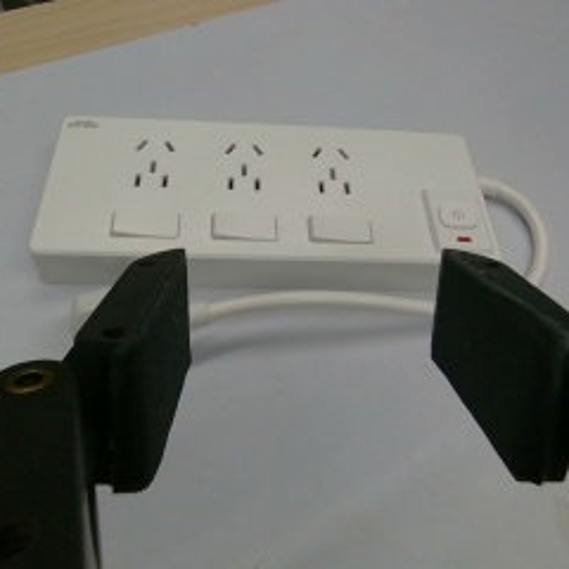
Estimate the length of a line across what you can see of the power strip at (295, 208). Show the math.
Actual size ≈ 20.8 cm
Endpoints: (43, 198), (486, 217)
Size in the image = √((486 − 43)² + (217 − 198)²) = 443 px
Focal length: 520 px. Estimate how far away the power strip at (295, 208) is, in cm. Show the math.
Depth = focal length × actual size ÷ size in the image = 520 × 20.8 ÷ 443 = 24.4 cm
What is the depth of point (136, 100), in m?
0.308
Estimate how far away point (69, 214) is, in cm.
23.1
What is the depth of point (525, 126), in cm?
32.6
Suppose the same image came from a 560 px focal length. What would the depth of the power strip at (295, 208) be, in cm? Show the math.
Depth = focal length × actual size ÷ size in the image = 560 × 20.8 ÷ 443 = 26.3 cm
